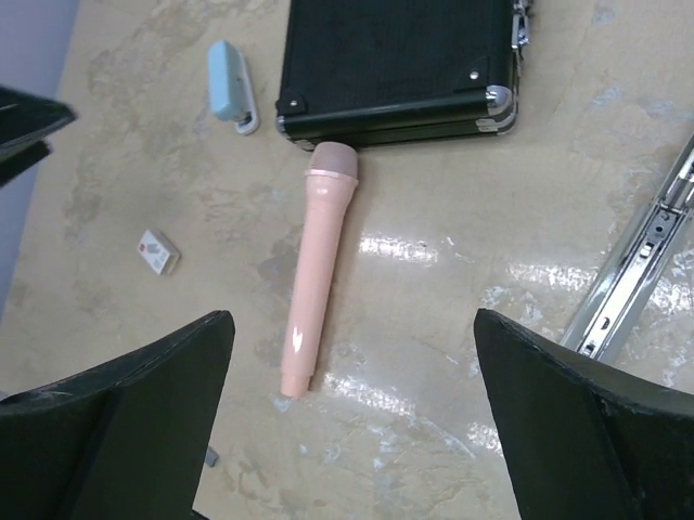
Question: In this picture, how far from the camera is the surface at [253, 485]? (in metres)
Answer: Maybe 0.419 m.

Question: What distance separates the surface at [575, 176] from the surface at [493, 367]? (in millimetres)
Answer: Somewhere around 256 mm.

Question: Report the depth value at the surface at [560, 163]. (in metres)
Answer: It's about 0.332 m away.

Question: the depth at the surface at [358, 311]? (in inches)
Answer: The surface at [358, 311] sits about 15.5 in away.

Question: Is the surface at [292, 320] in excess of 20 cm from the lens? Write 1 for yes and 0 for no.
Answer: 1

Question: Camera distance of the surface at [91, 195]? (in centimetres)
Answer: Estimated at 60.0 cm.

